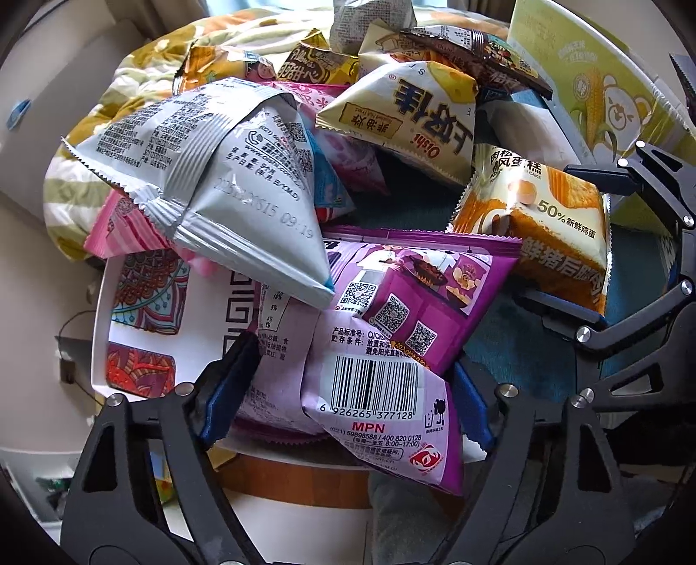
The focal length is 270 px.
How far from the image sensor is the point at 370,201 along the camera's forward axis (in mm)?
172

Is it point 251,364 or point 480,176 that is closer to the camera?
point 251,364

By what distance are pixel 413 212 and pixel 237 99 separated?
4.94 inches

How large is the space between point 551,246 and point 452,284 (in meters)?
0.061

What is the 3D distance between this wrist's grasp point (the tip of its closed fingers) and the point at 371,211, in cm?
8.1

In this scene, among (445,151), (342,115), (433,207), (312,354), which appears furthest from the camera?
(433,207)

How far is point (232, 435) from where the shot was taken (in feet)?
0.315

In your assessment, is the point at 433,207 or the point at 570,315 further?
the point at 433,207

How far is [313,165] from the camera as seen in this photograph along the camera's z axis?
0.383 feet

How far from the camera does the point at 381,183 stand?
15.9cm

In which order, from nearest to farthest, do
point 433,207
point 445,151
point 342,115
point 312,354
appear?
point 312,354 < point 342,115 < point 445,151 < point 433,207

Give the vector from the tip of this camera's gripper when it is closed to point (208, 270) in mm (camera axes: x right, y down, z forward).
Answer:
(-78, -32, 6)

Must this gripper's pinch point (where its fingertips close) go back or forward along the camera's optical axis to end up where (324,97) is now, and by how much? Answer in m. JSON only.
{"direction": "forward", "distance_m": 0.020}

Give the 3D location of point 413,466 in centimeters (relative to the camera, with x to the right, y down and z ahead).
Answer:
(2.2, 6.8, 6.9)

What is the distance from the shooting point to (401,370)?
2.97 inches

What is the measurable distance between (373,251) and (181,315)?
144mm

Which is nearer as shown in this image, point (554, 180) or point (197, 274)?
point (554, 180)

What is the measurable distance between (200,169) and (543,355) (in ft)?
0.627

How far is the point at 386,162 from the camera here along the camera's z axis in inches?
7.06

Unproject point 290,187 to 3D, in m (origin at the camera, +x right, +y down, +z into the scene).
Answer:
(-0.017, -0.023, 0.077)

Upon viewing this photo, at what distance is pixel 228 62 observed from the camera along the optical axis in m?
0.138

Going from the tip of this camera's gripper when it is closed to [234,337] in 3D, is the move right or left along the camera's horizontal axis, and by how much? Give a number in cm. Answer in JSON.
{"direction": "left", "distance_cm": 7.0}

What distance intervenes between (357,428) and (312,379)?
0.021m

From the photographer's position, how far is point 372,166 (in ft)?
0.494

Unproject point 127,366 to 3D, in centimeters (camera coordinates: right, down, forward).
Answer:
(-15.5, 7.1, 13.1)

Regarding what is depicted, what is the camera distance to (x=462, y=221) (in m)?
0.131
